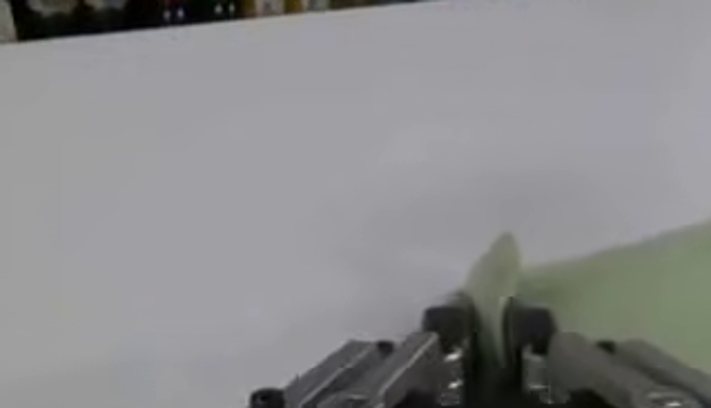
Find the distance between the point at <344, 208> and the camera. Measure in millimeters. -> 271 millimeters
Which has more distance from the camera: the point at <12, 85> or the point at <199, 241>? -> The point at <12, 85>
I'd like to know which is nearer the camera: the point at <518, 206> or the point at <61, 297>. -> The point at <61, 297>
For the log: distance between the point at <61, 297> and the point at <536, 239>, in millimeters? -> 157 millimeters
